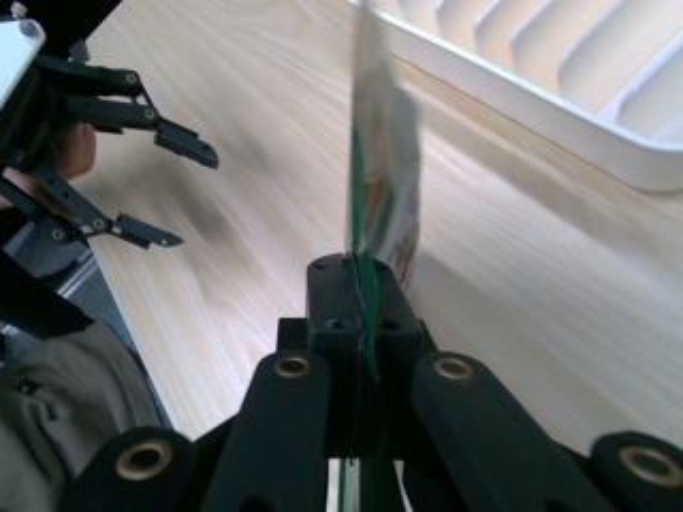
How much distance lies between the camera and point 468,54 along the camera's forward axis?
0.746 ft

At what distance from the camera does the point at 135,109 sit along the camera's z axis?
10.13 inches

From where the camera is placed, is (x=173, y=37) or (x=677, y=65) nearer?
(x=677, y=65)

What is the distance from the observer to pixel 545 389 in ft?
0.701

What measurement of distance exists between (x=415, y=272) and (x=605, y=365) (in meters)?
0.095

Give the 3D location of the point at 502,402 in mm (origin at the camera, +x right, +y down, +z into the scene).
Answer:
(21, 19, 63)

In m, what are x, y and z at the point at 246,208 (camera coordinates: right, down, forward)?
(-0.067, -0.033, 0.320)

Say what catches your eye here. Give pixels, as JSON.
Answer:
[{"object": "bag", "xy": [385, 169]}]

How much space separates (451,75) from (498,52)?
3.9 cm

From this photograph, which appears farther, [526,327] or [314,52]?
[314,52]

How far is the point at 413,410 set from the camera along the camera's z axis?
0.243ft

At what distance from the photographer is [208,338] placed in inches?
11.54

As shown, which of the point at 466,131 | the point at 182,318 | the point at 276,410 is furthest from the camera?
the point at 182,318

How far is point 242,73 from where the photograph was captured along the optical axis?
373mm

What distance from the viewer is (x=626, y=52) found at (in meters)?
0.223

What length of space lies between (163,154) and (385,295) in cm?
33.8

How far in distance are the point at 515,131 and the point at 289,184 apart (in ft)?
0.461

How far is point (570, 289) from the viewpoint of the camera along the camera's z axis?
225 mm
